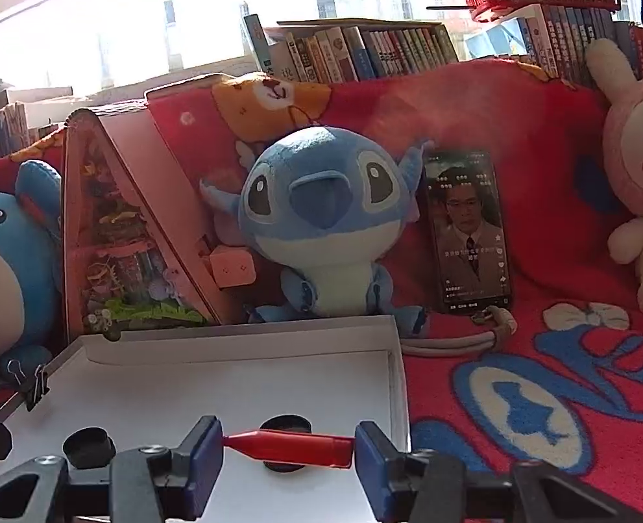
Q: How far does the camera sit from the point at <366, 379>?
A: 36.3 centimetres
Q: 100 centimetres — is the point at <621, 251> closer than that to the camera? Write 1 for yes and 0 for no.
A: 1
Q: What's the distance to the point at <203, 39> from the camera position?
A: 66.9 centimetres
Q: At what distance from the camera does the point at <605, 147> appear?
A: 43.1 centimetres
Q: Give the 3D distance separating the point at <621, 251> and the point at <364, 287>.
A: 27.2 centimetres
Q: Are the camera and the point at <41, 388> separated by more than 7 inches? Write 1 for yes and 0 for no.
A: 1
